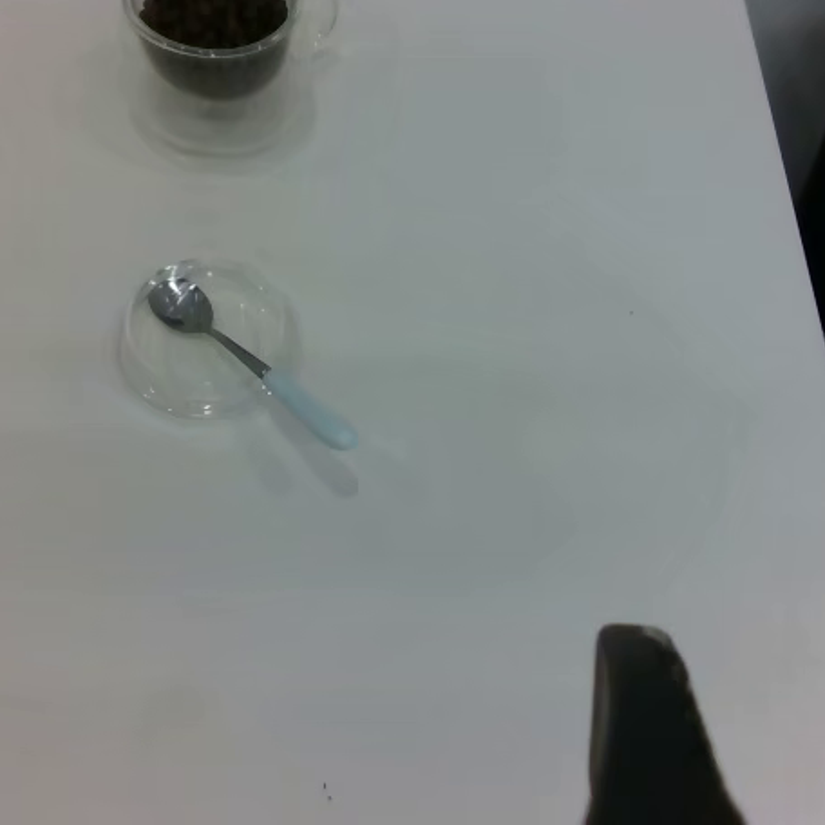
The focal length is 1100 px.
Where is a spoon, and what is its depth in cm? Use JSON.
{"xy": [181, 304], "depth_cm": 53.5}
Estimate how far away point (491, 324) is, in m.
0.557
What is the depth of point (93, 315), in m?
0.536
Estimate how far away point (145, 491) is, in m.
0.492
